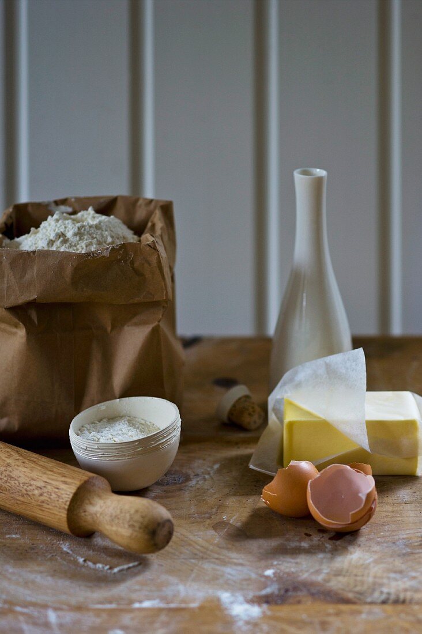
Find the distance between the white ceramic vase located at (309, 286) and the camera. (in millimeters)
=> Roughly 879 mm
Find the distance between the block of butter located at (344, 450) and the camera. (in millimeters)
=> Roughly 791 mm
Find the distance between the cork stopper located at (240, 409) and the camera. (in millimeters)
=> Roughly 895 mm
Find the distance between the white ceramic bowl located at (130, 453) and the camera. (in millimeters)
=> Roughly 745 mm
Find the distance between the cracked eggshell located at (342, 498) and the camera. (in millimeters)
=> Roughly 719 mm
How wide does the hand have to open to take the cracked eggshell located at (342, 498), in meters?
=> Roughly 0.048 m
